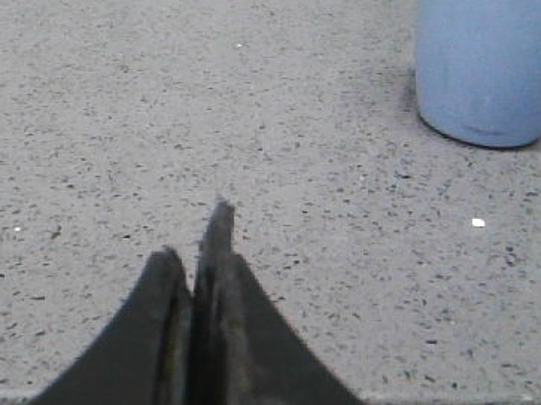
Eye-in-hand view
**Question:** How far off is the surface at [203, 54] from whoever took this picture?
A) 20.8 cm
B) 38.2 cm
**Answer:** B

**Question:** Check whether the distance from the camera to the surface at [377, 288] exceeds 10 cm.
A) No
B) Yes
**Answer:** B

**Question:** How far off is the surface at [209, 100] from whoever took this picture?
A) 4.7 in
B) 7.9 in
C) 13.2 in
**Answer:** C

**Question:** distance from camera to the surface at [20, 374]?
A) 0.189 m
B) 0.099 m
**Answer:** A

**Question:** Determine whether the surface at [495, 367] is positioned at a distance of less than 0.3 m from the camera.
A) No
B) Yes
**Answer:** B

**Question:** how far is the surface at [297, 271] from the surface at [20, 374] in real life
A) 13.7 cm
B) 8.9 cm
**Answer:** B

